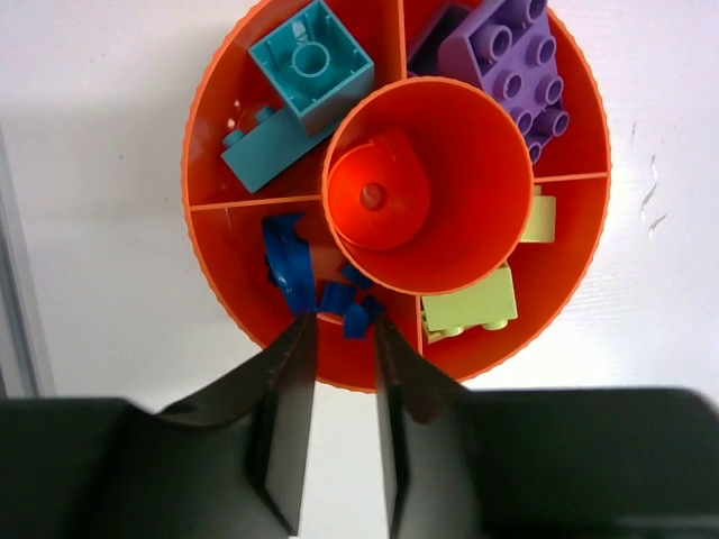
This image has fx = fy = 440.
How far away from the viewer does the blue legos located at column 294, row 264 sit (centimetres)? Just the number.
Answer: 19.3
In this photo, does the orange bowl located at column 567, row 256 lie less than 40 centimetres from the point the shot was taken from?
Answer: Yes.
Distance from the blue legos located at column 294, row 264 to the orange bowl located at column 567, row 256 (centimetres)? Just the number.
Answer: 11.2
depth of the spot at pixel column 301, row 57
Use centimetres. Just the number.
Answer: 15.3
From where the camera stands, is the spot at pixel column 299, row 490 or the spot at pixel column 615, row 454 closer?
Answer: spot at pixel column 615, row 454
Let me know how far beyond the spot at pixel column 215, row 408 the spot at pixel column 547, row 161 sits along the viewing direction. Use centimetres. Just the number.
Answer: 10.6
